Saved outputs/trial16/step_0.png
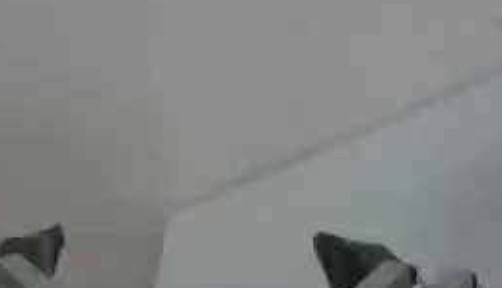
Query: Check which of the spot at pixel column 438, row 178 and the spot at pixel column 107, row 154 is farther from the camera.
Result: the spot at pixel column 107, row 154
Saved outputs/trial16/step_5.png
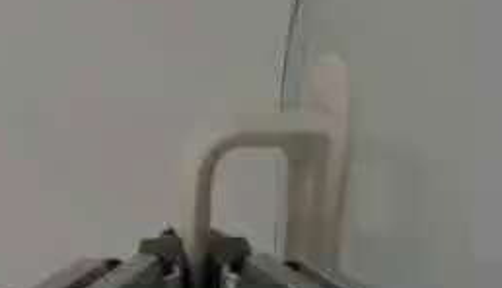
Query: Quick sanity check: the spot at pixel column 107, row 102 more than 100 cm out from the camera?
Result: nope
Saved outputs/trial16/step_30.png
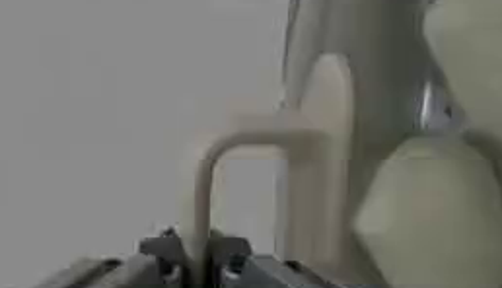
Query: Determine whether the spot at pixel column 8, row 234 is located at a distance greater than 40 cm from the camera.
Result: yep
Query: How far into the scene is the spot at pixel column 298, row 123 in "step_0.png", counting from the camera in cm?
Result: 75.2 cm
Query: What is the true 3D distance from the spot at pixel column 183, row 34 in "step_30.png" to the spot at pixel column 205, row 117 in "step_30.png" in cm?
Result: 7.0 cm
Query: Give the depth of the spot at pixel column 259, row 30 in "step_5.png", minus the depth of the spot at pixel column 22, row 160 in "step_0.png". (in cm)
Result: -27.2 cm
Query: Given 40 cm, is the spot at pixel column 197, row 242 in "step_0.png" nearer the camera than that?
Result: nope
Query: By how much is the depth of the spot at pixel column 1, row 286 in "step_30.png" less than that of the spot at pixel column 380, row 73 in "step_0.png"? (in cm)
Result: 20.7 cm
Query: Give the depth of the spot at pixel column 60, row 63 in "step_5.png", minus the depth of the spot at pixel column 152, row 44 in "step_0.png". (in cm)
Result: -20.7 cm
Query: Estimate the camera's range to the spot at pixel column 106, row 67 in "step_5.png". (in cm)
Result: 50.4 cm
